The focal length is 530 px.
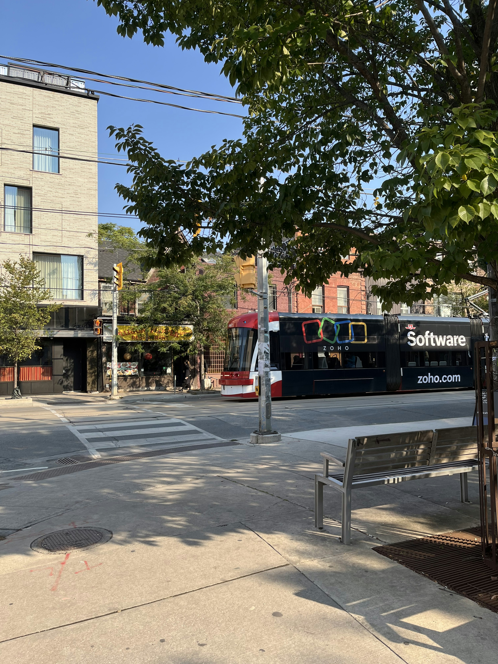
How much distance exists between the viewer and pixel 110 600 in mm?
3860

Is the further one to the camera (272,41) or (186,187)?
(186,187)

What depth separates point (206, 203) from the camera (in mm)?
7676

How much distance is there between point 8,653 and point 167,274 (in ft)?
81.8

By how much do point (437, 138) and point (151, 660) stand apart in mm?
4015

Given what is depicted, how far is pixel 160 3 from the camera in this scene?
6.79 metres

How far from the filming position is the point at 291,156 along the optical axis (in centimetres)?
785

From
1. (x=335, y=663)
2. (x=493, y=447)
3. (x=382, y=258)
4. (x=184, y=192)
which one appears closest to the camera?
(x=335, y=663)

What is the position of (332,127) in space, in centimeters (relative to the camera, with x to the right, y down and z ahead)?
(129, -317, 823)

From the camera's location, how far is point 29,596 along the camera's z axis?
4.00 meters

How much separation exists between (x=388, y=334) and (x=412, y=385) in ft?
9.08

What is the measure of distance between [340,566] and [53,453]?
8.14 meters

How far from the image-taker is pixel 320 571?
4.30 m

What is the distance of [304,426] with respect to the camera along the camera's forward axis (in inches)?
546

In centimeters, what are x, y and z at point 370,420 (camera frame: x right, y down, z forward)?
(337, 247, 1480)

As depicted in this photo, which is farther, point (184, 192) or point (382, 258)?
point (184, 192)

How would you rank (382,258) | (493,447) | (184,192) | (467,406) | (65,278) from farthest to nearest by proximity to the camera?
(65,278), (467,406), (184,192), (382,258), (493,447)

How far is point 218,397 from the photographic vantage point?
25236mm

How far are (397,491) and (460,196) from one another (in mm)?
4218

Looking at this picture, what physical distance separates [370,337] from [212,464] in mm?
16144

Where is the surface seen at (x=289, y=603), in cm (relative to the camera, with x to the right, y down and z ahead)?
(28, 191, 375)

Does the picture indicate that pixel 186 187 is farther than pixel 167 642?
Yes

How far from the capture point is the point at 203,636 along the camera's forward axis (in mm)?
3329
